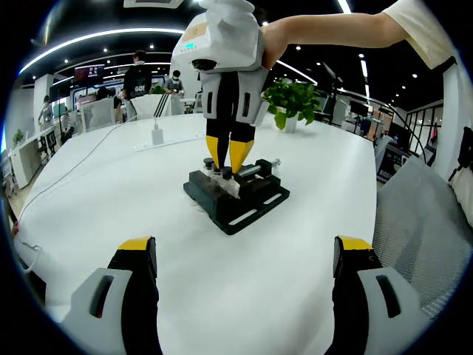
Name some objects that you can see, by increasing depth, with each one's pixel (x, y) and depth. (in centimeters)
1. black bench vise: [260, 191]; 25.3 cm
2. green potted plant: [290, 103]; 69.8 cm
3. computer monitor: [326, 78]; 178.6 cm
4. green potted plant: [157, 89]; 242.3 cm
5. gray mesh chair: [197, 107]; 287.6 cm
6. computer monitor: [361, 109]; 368.1 cm

